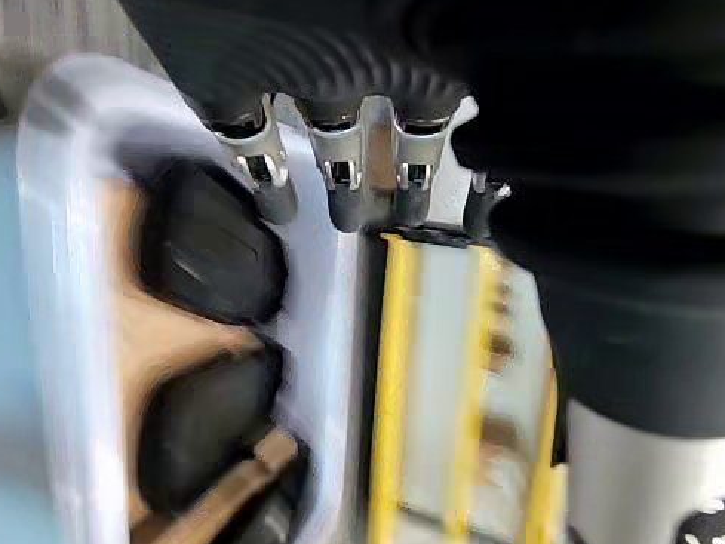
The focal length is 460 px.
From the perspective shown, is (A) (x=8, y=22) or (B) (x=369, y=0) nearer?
(B) (x=369, y=0)

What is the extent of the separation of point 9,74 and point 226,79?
599 millimetres

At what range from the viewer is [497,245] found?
0.07 meters

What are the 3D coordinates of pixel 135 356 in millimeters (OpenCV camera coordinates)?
(-166, 63, 339)

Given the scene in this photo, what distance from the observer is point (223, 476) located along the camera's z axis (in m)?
0.45

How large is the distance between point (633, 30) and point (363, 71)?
0.05 metres

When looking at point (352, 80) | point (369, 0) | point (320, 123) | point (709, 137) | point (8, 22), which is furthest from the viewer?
point (8, 22)

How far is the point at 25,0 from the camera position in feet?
1.83

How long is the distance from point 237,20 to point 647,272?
7.1cm

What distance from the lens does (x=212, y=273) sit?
0.40 meters

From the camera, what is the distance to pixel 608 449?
2.41 inches

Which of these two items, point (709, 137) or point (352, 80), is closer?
point (709, 137)

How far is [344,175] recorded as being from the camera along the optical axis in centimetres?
16.7

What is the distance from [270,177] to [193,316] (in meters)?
0.27

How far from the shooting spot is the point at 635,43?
4.8 cm

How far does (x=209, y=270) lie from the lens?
1.287ft

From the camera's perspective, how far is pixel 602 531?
6.5cm

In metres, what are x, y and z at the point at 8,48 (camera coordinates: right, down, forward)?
(-0.388, -0.243, 0.544)

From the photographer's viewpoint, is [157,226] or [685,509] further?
[157,226]

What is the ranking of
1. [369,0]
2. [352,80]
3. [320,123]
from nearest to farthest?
1. [369,0]
2. [352,80]
3. [320,123]

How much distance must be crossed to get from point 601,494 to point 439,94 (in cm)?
8.0

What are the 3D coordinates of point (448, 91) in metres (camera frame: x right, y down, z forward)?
(0.018, -0.037, 0.100)
